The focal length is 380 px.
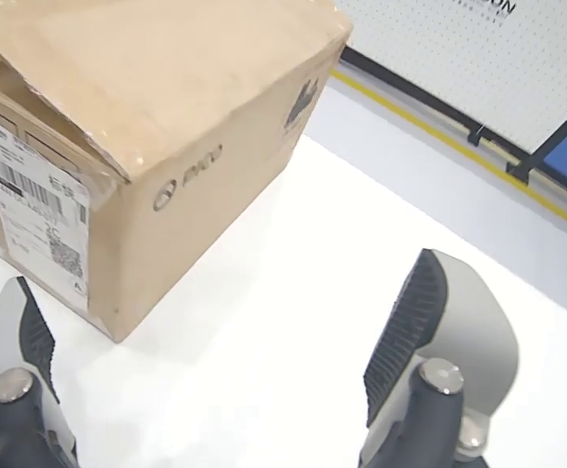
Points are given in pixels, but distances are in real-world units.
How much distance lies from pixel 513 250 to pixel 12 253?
6.272ft

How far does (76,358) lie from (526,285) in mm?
487

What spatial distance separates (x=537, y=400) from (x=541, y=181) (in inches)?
88.19

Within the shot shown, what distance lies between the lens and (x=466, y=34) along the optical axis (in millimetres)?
2049

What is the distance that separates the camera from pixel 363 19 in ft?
7.286

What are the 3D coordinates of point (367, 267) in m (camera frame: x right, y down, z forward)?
(0.083, 0.040, 0.404)

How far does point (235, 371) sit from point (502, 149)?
2455mm

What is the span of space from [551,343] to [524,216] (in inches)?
69.68

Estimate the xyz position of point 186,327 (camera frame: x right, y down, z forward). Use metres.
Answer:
(-0.077, 0.077, 0.295)

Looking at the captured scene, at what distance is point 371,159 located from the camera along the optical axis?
71.69 inches

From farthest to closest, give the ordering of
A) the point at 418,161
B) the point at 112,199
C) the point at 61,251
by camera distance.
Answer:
the point at 418,161
the point at 61,251
the point at 112,199

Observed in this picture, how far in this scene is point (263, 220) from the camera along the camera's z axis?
39.5 cm

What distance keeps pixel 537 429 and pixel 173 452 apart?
12.43 inches

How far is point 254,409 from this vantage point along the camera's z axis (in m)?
0.277

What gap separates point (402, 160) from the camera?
189.9 cm

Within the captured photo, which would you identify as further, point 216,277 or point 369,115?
point 369,115

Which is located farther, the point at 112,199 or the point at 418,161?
the point at 418,161

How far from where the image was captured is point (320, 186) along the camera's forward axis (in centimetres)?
46.1

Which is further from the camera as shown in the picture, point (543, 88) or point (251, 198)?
point (543, 88)

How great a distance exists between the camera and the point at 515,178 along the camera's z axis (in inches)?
85.65

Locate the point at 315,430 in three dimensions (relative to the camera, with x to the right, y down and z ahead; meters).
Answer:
(0.022, 0.146, 0.284)

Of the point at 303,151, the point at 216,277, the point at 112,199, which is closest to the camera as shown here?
the point at 112,199

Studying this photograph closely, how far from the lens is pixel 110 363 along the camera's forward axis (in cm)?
25.7
